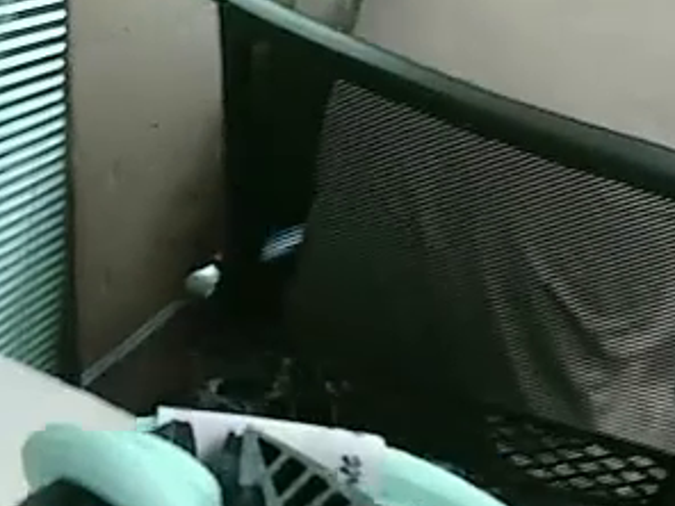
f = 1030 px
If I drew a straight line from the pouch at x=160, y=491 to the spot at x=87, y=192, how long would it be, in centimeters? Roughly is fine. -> 129 cm.
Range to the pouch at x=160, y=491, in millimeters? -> 118 mm.
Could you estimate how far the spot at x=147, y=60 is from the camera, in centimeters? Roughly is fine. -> 141 cm.
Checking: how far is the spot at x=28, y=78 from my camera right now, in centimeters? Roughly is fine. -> 128 cm.
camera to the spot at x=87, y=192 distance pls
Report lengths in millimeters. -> 1367 mm.
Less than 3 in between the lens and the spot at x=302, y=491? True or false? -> False.
